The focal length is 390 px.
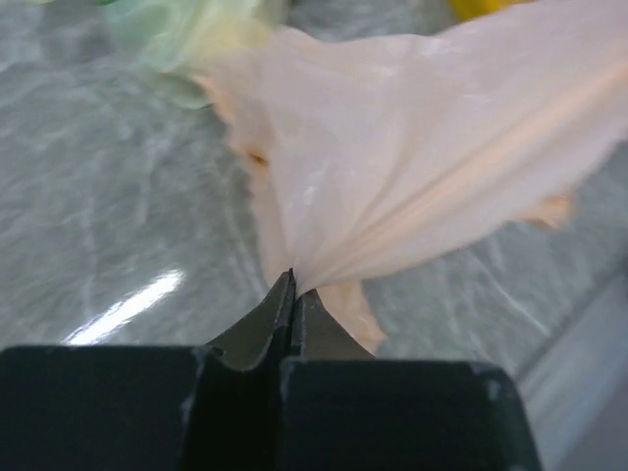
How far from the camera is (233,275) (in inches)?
14.24

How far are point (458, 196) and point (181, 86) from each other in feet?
1.00

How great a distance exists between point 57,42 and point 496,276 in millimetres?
514

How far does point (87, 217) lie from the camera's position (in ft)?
1.09

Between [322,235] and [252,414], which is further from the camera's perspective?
[322,235]

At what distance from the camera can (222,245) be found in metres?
0.36

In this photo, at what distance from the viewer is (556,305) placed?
46.7 cm

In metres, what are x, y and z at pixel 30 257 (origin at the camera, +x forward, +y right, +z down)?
(0.316, -0.234, 0.016)

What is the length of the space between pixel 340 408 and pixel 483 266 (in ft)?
1.51

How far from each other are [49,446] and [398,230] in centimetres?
13.3

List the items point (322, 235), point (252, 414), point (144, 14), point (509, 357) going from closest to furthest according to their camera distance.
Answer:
point (252, 414)
point (322, 235)
point (144, 14)
point (509, 357)

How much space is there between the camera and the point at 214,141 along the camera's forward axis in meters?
0.38

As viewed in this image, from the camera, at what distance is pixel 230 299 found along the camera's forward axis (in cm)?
35.7

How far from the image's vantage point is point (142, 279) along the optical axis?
33.8 cm

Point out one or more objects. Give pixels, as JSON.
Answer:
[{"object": "film", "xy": [412, 167]}]

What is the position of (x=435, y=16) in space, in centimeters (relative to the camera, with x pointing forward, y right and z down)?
(49.3, 15.9, -28.8)

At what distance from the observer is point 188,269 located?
0.35 metres

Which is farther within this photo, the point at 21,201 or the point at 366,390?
the point at 21,201
